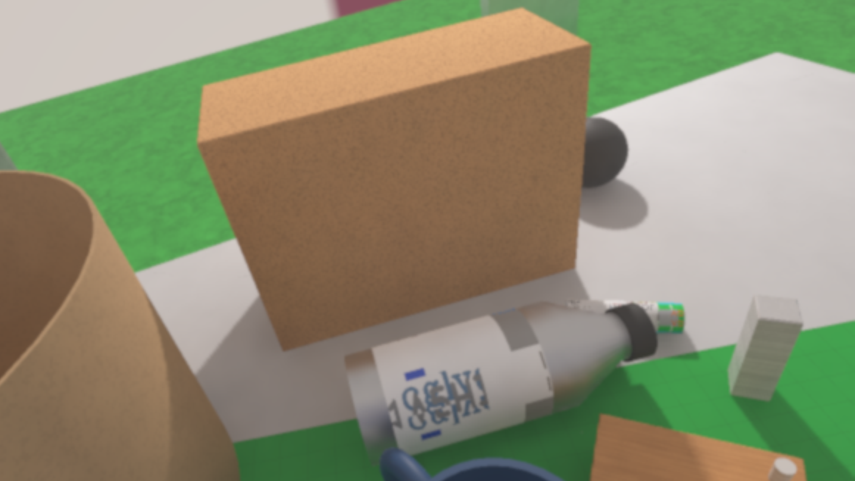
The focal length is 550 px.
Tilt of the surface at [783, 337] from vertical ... 0 deg
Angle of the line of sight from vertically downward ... 53 deg
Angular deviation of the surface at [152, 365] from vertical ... 0 deg
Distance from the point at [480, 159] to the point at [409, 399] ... 142 mm
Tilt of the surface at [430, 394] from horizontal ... 43 deg
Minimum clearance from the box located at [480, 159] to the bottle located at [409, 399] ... 57 mm
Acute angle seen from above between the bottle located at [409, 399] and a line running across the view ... 16 deg
